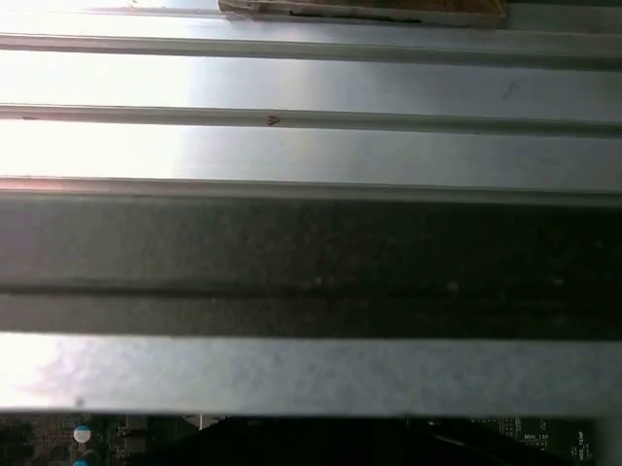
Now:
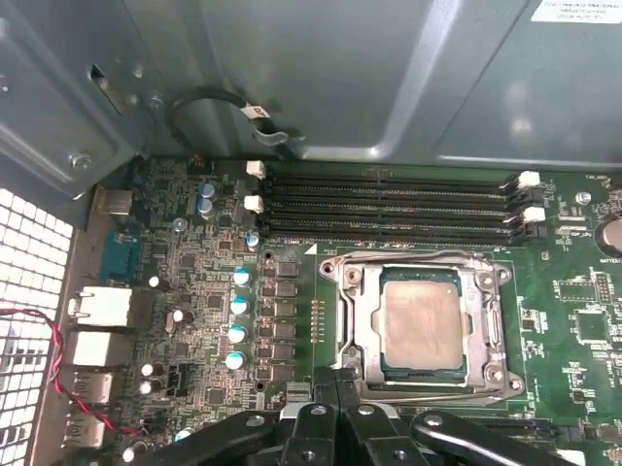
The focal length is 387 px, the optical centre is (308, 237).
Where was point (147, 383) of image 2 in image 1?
out of view
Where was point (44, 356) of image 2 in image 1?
out of view
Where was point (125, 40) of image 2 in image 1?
out of view
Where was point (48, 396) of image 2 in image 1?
out of view
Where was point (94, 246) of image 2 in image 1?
out of view
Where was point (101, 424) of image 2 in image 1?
out of view
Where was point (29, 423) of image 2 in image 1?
out of view
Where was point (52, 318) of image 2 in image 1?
out of view
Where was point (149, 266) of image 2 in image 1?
out of view
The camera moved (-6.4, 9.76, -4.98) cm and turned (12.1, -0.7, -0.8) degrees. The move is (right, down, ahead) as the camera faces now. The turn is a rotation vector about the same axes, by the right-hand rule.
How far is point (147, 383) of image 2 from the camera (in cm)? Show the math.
In image 1: out of view, so can't triangulate
Estimated depth: about 17.7 cm
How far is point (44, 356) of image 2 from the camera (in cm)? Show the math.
In image 1: out of view, so can't triangulate
Estimated depth: about 15.5 cm
